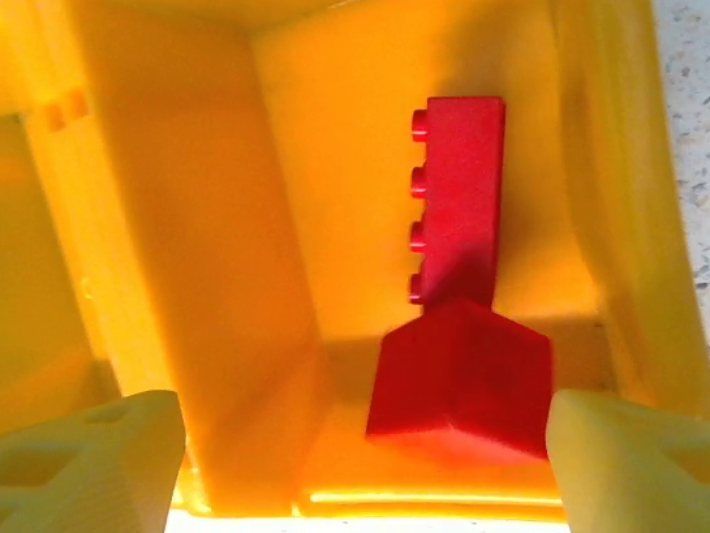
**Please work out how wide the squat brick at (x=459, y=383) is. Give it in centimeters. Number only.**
4.4

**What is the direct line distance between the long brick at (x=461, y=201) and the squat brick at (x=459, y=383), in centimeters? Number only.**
4.8

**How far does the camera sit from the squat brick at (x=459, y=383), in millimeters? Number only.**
114

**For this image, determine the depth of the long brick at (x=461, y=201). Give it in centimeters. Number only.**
13.7

